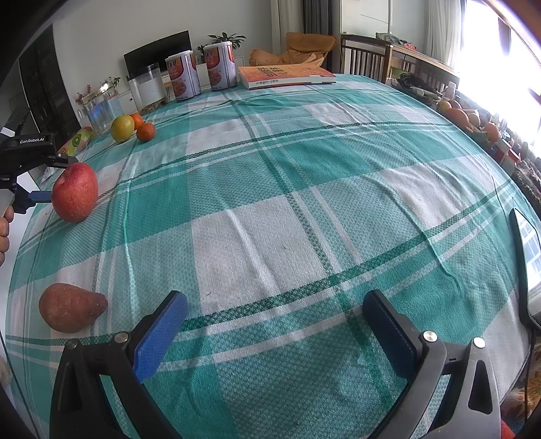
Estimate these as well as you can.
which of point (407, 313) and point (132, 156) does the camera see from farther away point (132, 156)
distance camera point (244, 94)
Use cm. 33.9
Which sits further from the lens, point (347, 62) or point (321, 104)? point (347, 62)
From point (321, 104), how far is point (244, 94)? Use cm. 15.9
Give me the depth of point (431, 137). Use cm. 23.0
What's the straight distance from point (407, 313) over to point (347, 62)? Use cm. 243.4
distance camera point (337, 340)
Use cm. 9.6
